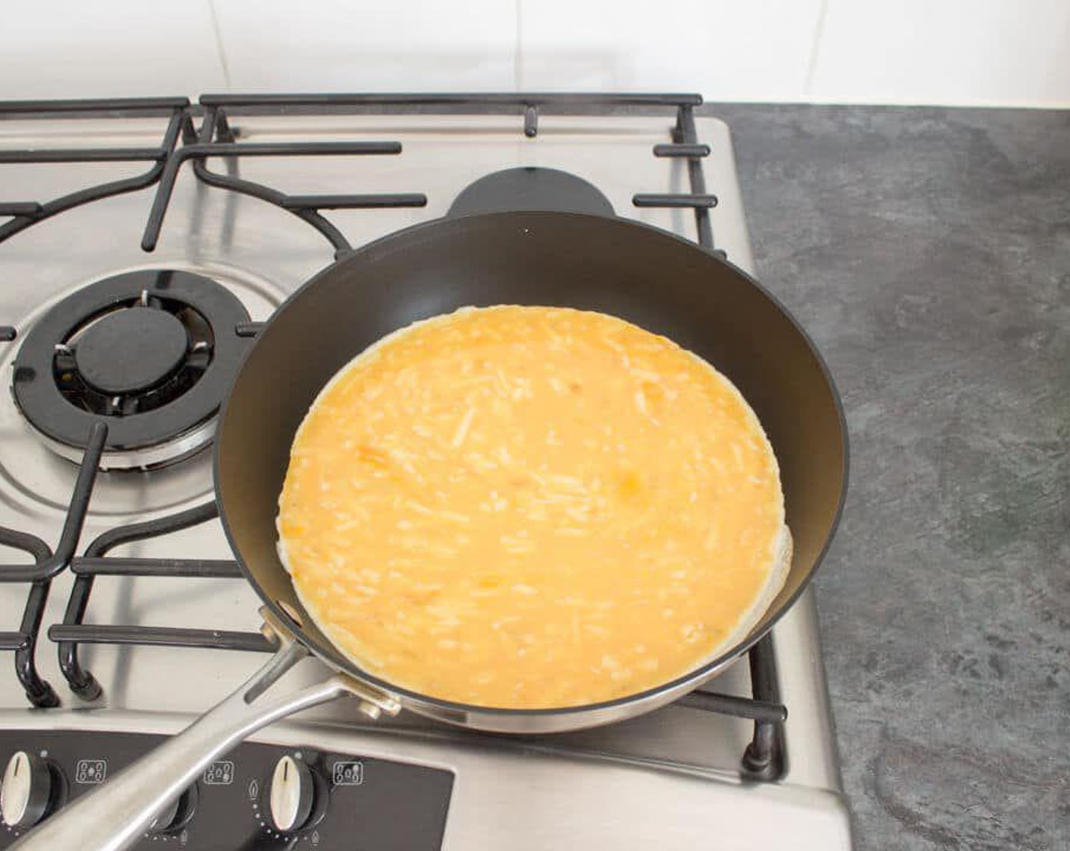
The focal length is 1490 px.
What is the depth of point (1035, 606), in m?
0.75
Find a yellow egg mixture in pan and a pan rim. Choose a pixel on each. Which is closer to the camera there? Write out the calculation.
Yellow egg mixture in pan: at (531, 507), depth ~ 73.9 cm
Pan rim: at (542, 712), depth ~ 58.9 cm
Compare the depths: 58.9 < 73.9
Closer to the camera: pan rim
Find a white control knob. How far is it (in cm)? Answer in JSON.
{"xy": [291, 795], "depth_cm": 63.2}
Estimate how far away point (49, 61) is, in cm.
97.9
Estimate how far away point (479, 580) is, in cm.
70.8
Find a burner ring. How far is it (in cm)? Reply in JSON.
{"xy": [152, 403], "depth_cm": 77.5}
